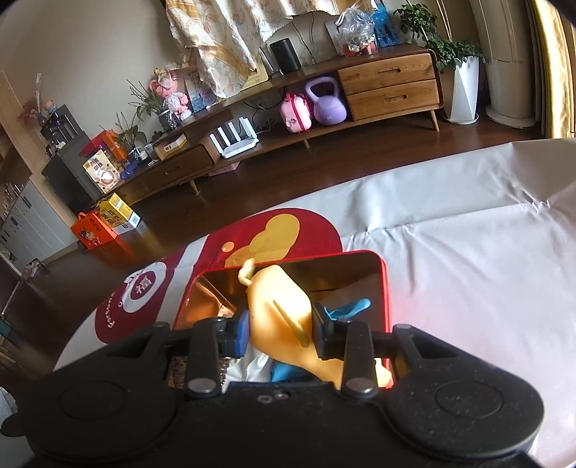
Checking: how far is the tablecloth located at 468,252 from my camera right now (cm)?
21.9 cm

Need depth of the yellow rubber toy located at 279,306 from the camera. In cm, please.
12.6 cm

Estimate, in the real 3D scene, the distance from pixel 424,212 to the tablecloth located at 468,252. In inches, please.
3.0 in

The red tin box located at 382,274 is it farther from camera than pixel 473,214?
no

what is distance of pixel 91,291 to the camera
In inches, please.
60.7 in

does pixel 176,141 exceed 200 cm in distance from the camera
no

